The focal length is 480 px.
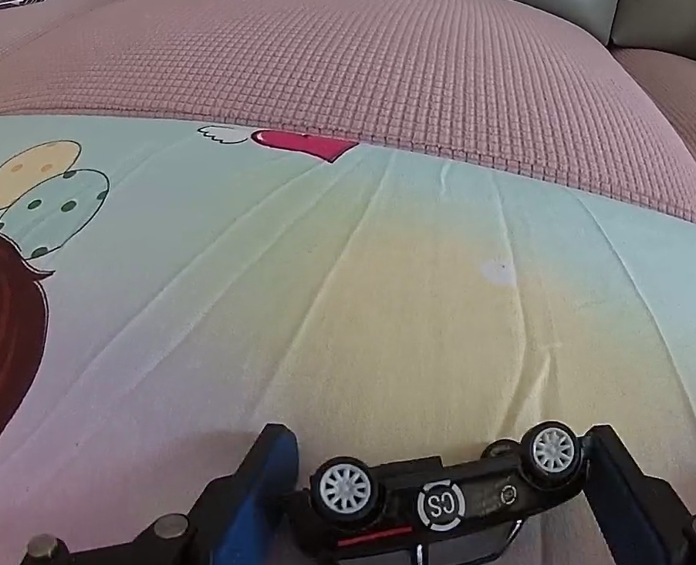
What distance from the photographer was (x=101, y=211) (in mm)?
181

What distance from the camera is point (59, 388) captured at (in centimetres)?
12.4

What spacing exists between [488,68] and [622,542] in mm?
337

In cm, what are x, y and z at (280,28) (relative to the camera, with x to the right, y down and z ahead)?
(-6.4, -21.2, 35.6)

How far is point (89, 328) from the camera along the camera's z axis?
14.0 cm

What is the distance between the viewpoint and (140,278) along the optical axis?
0.16 metres

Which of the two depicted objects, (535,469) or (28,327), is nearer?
(535,469)

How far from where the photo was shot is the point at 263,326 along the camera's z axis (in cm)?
14.5

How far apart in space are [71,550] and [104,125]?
0.23 metres

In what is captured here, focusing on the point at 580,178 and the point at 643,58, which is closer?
the point at 580,178

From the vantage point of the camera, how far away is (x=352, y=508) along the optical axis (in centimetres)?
8.5

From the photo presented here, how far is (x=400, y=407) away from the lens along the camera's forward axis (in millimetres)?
128

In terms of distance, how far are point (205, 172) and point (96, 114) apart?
0.495 feet

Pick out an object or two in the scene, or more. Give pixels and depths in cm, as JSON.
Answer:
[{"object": "black toy car", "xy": [430, 505], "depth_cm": 8.7}]

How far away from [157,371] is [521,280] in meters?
0.13

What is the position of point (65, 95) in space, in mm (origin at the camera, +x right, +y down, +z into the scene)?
(-224, -143, 298)

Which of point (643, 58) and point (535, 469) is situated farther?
point (643, 58)

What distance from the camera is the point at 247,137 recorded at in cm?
22.9
